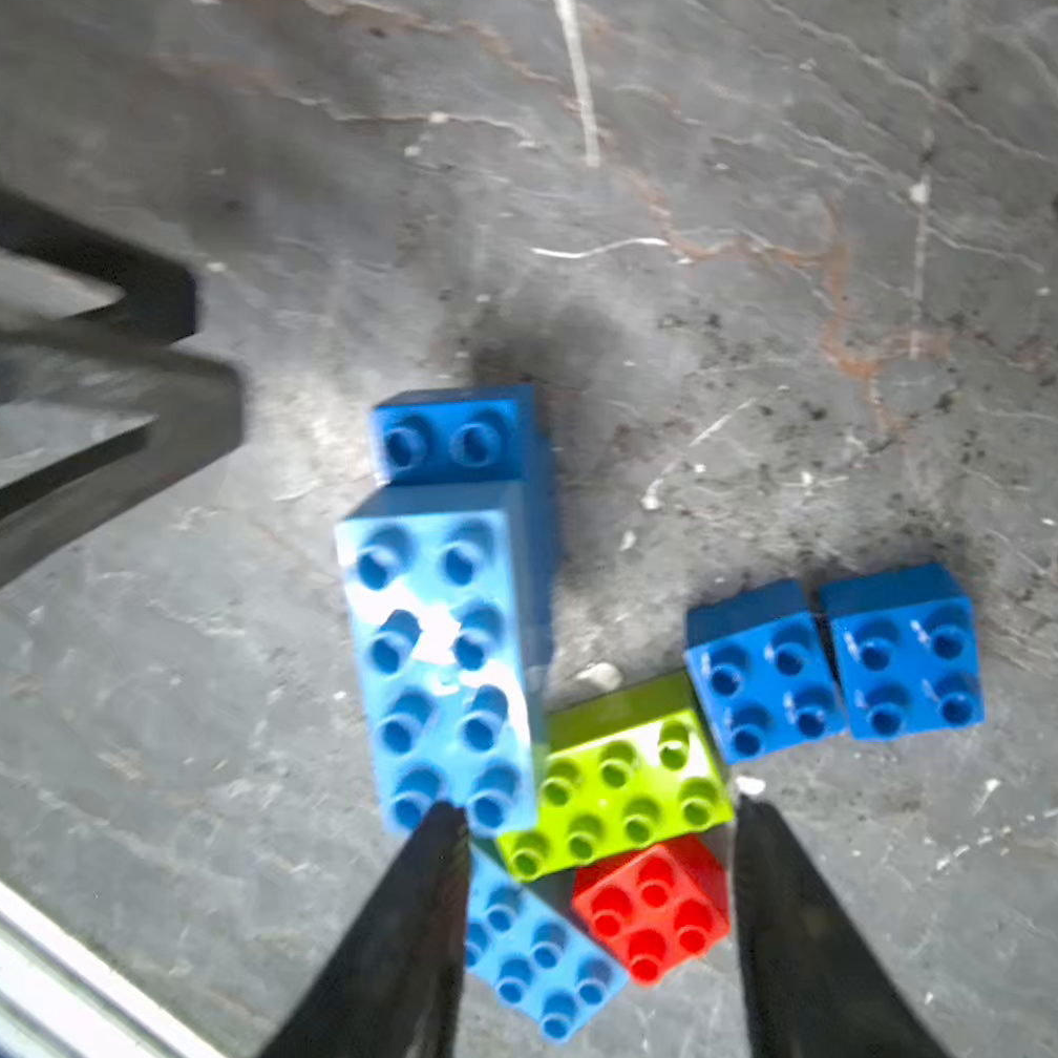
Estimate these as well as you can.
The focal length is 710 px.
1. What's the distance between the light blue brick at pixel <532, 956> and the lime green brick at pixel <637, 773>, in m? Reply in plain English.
About 0.060 m, straight-line.
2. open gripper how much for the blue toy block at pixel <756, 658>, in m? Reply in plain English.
Just about 0.032 m.
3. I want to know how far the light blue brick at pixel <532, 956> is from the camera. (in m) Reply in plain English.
Maybe 0.194 m.
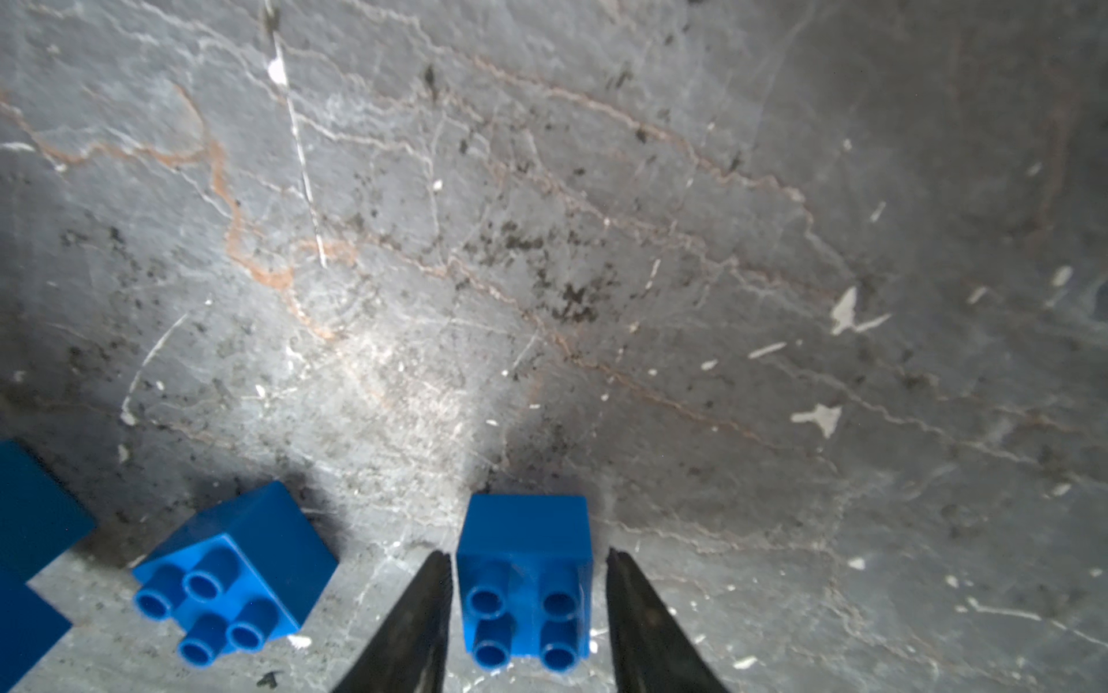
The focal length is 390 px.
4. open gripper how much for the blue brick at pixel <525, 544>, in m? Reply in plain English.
Just about 0.030 m.
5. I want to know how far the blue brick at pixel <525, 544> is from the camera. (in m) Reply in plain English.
Maybe 0.089 m.
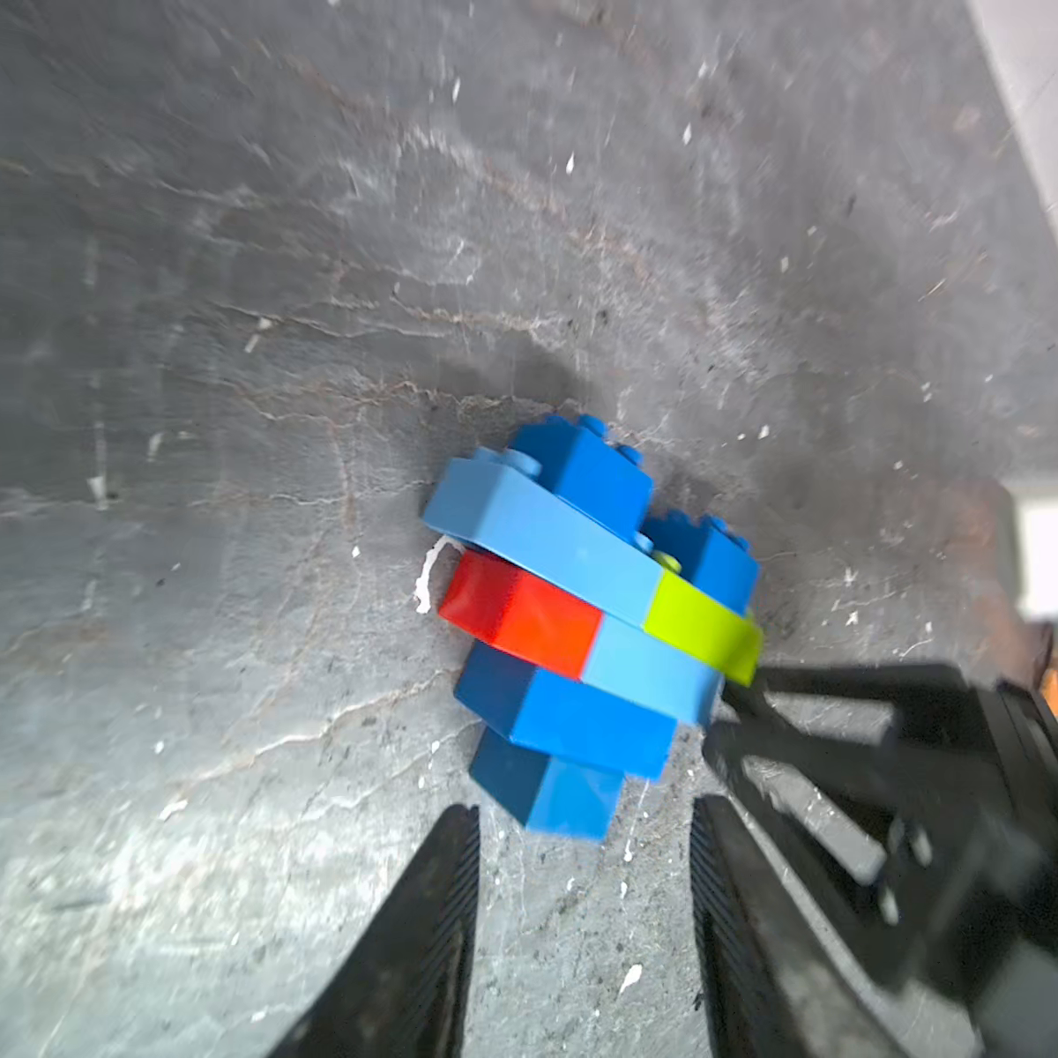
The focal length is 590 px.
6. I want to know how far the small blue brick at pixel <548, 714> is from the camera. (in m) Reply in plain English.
Maybe 0.157 m.
